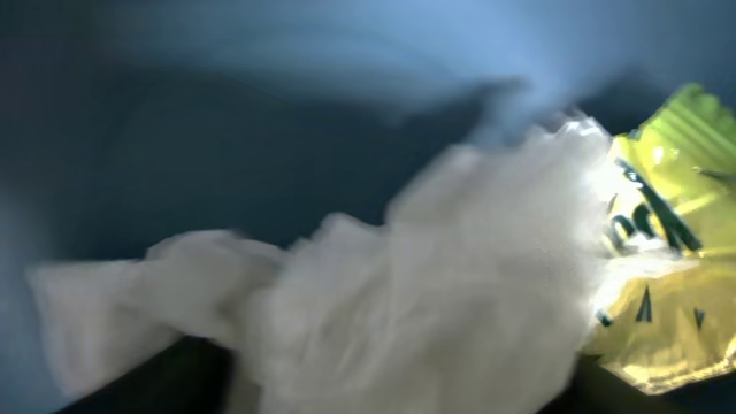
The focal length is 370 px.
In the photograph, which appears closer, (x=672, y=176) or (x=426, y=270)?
(x=426, y=270)

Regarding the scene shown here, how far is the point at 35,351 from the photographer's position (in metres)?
0.10

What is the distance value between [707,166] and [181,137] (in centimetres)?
13.5

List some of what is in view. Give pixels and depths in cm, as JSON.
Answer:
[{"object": "yellow-green wrapper", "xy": [667, 265], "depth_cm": 10.2}, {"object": "crumpled tissue", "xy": [437, 289], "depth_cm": 7.5}]

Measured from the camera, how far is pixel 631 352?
103 millimetres

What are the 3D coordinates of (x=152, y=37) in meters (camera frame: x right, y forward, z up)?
(-0.049, 0.082, 0.038)

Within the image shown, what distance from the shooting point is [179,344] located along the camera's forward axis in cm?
7.7

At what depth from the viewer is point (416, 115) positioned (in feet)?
0.30

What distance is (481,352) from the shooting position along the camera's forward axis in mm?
70

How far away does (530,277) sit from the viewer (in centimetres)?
7.9

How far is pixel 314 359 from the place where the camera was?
0.242 ft

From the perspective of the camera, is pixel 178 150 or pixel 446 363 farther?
pixel 178 150

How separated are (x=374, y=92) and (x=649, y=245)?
0.275 ft

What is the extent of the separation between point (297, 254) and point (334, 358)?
1.04 inches

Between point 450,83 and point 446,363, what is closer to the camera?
point 446,363

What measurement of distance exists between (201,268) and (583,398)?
3.25 inches

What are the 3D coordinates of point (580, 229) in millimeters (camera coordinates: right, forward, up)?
(49, 86, -5)

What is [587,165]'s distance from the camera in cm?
9.2
